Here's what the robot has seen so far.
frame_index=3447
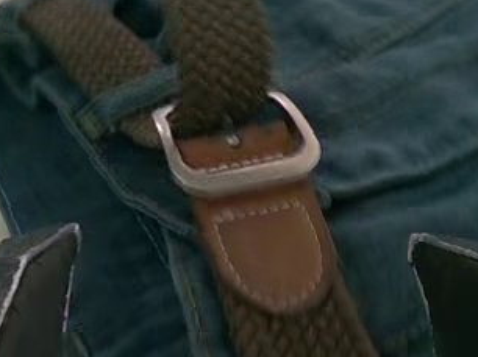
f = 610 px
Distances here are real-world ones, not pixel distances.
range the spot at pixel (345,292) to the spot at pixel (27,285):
8 centimetres
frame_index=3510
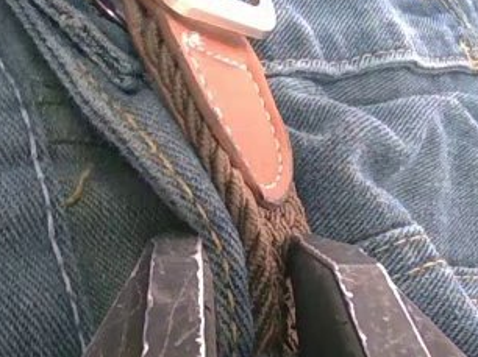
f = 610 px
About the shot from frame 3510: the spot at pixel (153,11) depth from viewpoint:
11 centimetres
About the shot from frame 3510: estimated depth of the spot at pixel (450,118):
17 centimetres
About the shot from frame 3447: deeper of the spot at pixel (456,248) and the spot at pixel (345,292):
the spot at pixel (345,292)
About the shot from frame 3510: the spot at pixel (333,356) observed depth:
7 centimetres
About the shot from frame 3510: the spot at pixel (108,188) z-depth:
11 centimetres
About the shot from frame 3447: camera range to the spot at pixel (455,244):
10 centimetres
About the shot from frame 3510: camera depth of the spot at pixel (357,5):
17 centimetres
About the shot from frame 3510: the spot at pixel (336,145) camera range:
13 centimetres
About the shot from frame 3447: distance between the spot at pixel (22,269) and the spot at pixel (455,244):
6 centimetres
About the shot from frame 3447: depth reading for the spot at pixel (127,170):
17 centimetres
